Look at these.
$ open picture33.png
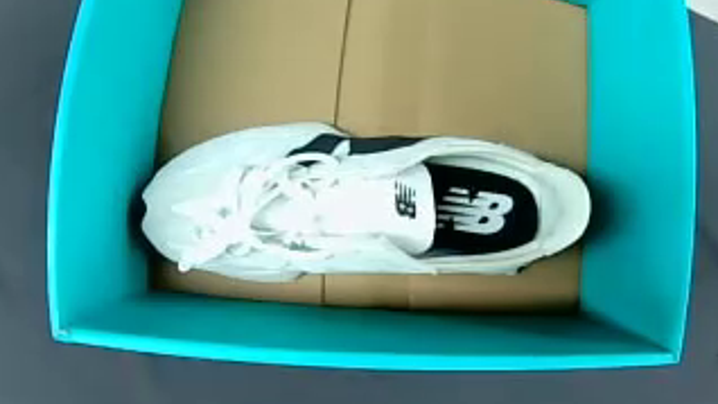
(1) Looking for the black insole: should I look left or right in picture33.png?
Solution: Right
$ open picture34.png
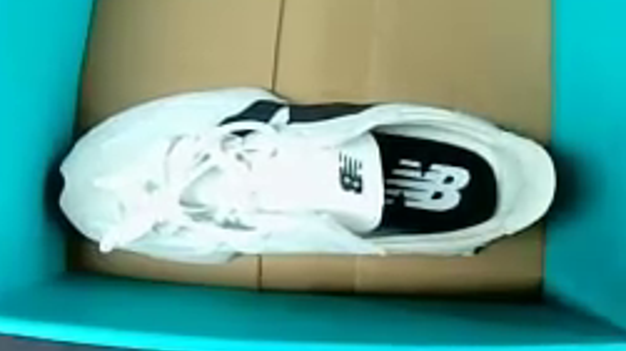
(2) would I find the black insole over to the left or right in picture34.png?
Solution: Right
